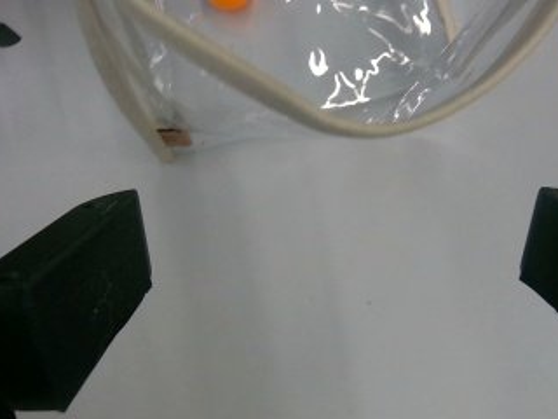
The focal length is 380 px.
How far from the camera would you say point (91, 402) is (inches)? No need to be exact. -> It's 12 in away.
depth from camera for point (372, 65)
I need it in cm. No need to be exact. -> 30 cm from the camera.
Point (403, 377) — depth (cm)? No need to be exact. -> About 30 cm from the camera.
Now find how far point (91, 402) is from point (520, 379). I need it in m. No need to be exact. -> It comes to 0.34 m.
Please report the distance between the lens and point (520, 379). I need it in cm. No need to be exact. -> Close to 29 cm.
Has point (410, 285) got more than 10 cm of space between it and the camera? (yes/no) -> Yes.
